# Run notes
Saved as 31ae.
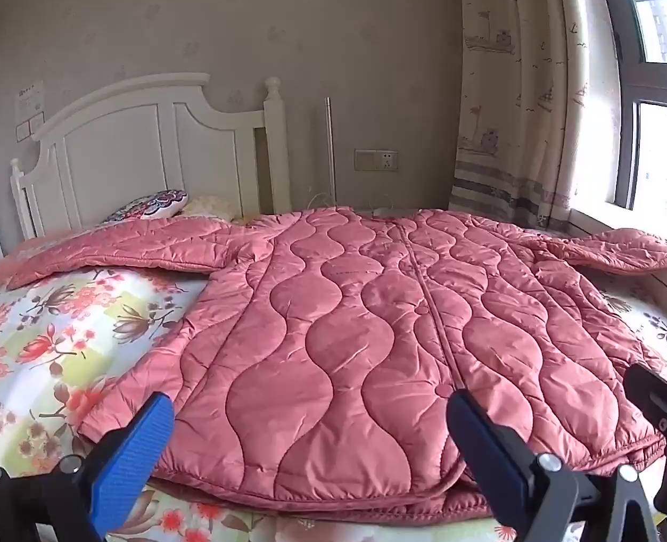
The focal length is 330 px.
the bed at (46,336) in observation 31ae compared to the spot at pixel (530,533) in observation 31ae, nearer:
The spot at pixel (530,533) in observation 31ae.
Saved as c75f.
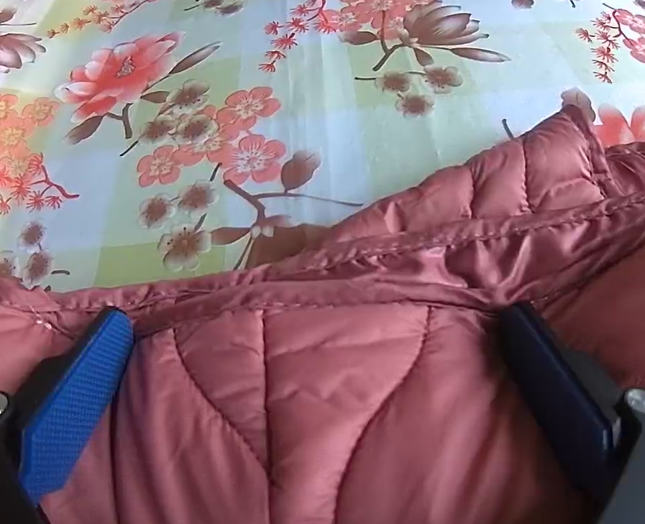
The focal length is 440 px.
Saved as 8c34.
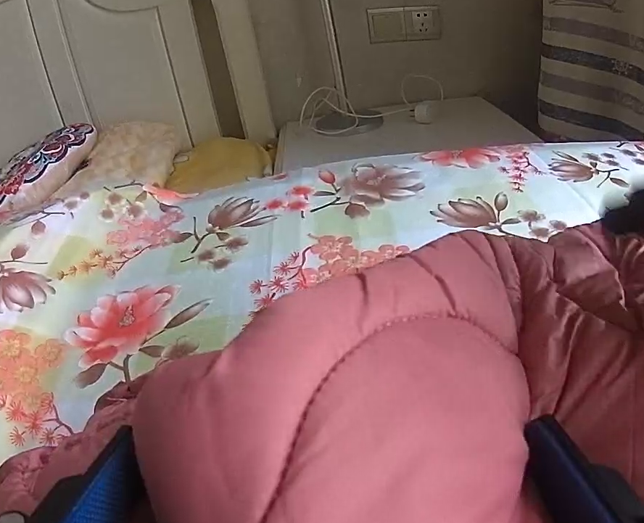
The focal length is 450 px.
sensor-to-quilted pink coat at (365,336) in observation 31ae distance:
0.282 m.
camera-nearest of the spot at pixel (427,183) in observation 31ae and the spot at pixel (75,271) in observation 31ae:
The spot at pixel (75,271) in observation 31ae.
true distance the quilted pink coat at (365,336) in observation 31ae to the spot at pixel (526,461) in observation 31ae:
0.223 m.
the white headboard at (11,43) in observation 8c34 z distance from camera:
0.830 m.
